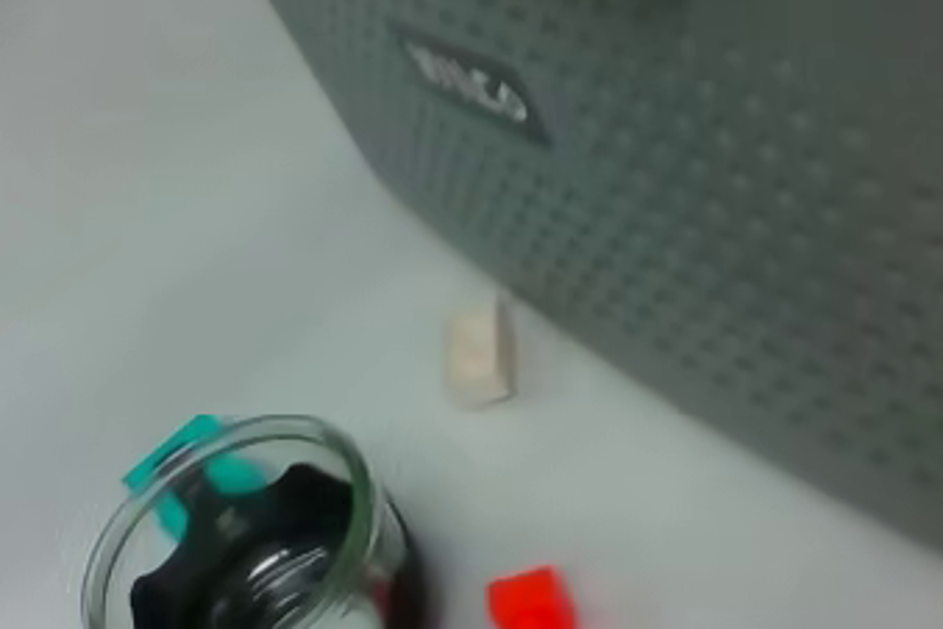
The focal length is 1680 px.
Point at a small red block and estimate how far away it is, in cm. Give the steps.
Pixel: (529, 605)
Opposite edges: (495, 622), (570, 601)
Size in pixels = √((570 - 495)² + (622 - 601)²) = 78 px
Actual size ≈ 1.8 cm
Distance = focal length × actual size / size in pixels = 1680 × 1.8 / 78 = 38.8 cm
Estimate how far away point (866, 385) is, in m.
0.312
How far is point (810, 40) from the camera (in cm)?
24.5
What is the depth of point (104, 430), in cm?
51.4
